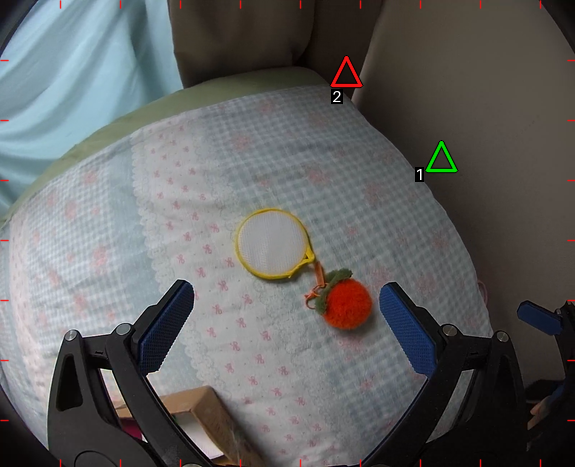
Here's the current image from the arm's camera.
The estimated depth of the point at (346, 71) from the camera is 59 centimetres.
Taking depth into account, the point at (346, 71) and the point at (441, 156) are 40 centimetres apart.
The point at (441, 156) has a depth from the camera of 48 centimetres.
